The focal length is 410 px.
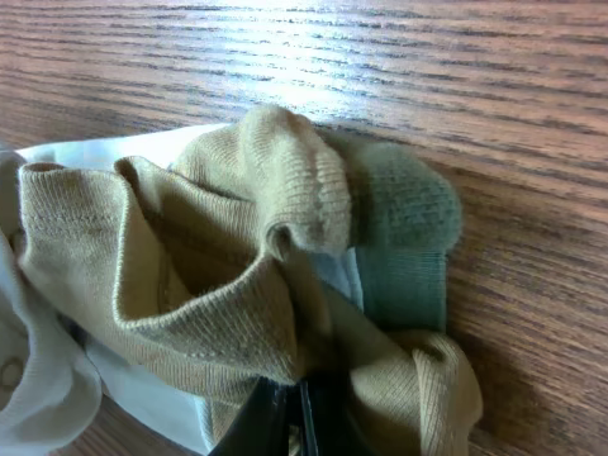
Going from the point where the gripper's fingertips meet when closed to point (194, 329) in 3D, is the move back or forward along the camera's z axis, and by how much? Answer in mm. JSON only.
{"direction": "back", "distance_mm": 21}

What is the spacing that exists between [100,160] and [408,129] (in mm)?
103

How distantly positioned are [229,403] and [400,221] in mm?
58

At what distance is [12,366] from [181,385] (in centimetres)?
6.7

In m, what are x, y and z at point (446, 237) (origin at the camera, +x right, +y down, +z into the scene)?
(0.026, 0.002, 0.076)

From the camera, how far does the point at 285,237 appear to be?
0.245 feet

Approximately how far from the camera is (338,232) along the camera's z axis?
71 millimetres

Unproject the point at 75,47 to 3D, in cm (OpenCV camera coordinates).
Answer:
(-7.8, -6.2, 13.8)

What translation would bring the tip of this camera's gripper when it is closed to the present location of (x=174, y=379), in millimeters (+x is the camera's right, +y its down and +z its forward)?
(-31, 2, 5)

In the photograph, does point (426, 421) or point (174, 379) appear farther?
point (174, 379)

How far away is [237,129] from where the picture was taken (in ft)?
0.29

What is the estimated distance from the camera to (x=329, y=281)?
0.294 ft

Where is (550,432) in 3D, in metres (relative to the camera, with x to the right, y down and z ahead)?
(0.046, 0.038, 0.077)

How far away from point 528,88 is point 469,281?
37 mm

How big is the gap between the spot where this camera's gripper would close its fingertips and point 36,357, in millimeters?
81

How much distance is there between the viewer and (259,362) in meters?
0.08

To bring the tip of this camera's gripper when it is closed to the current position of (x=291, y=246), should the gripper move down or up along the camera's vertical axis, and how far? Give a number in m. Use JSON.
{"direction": "up", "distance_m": 0.031}

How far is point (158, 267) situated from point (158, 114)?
0.173ft

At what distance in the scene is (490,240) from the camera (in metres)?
0.08

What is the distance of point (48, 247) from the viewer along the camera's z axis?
0.10 metres

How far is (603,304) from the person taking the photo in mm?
70

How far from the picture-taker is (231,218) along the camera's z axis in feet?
0.29

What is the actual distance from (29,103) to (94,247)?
0.10 metres

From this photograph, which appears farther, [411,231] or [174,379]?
[174,379]

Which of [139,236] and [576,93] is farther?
[139,236]
